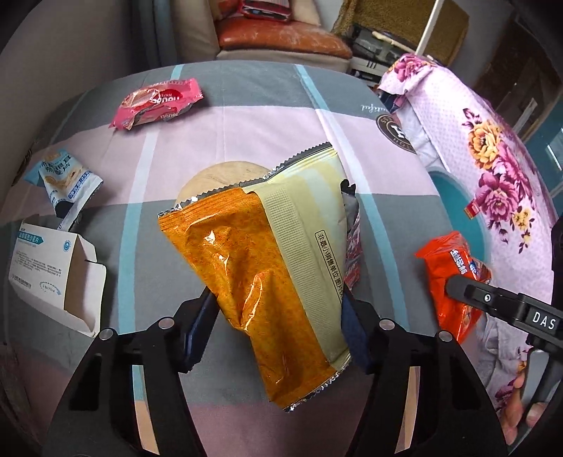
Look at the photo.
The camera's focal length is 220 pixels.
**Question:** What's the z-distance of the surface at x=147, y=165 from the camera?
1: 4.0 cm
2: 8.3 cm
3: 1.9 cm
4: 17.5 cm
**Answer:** 4

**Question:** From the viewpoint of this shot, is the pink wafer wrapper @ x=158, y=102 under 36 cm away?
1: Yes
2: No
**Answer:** 1

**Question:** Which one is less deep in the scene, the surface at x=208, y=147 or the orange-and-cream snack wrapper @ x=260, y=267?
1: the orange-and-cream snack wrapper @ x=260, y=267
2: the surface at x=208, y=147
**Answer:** 1

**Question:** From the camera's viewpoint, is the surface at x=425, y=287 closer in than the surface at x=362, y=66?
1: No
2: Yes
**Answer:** 2

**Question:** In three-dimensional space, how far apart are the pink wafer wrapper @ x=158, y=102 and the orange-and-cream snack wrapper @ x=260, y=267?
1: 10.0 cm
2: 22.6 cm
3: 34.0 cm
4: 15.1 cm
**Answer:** 2

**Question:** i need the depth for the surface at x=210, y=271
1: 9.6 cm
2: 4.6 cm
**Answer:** 1

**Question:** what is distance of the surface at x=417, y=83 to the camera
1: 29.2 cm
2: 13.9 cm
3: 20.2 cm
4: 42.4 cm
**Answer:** 4

